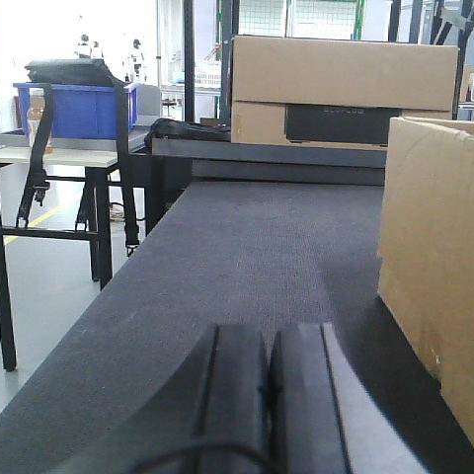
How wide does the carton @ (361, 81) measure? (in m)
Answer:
0.231 m
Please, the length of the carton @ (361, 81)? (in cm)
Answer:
50.9 cm
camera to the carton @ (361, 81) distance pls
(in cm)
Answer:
111.0 cm
